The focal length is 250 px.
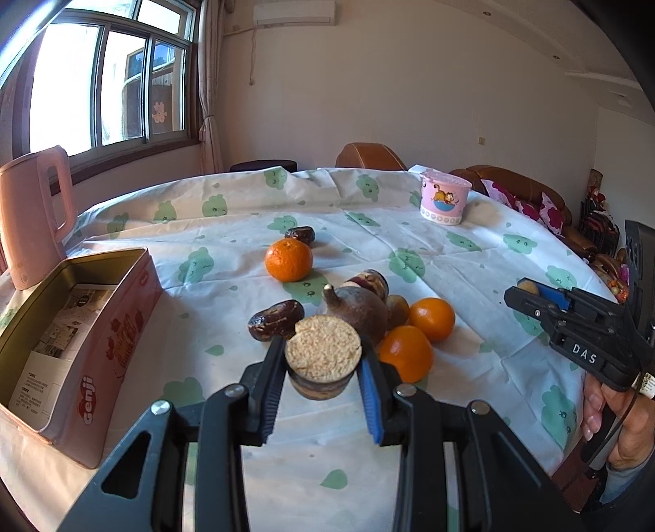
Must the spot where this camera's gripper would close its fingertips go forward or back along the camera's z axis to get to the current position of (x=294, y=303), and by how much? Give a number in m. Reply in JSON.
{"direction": "forward", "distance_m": 0.048}

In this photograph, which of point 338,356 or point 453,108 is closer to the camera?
point 338,356

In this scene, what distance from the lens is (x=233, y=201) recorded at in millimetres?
391

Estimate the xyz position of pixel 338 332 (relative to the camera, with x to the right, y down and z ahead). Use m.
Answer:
(0.008, 0.023, 0.107)

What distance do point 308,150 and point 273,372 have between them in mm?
2537

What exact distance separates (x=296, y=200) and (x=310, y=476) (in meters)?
0.398

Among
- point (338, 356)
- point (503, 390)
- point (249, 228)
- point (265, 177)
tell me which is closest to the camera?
point (338, 356)

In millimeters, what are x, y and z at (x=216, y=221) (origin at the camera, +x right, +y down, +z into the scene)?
(-164, -93, 362)

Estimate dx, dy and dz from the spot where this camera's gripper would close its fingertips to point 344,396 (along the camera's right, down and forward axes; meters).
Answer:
(0.015, 0.036, 0.011)

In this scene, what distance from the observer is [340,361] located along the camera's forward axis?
0.322 ft

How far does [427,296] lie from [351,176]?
328 mm

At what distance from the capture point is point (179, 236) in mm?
324

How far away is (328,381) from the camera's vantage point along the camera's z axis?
9.3 cm

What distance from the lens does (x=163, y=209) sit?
35.8 centimetres

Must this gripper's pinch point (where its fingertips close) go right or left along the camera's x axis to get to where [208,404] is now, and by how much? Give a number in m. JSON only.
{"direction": "left", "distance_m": 0.036}

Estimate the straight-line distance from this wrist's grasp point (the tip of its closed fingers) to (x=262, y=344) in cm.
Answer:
6.2

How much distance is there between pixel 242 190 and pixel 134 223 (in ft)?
0.665

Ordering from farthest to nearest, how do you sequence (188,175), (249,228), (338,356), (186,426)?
1. (188,175)
2. (249,228)
3. (338,356)
4. (186,426)

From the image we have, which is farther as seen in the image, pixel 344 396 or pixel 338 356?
pixel 344 396

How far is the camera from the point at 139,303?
0.174 metres

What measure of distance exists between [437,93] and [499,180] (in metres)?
1.126

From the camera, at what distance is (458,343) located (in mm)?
176

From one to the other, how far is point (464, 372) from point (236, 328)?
17.6cm

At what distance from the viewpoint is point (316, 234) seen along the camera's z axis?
33.6 cm

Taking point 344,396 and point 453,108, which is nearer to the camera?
point 344,396

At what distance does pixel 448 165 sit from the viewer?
2250 mm

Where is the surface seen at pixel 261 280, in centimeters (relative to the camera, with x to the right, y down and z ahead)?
(-5.7, 0.1, 24.0)
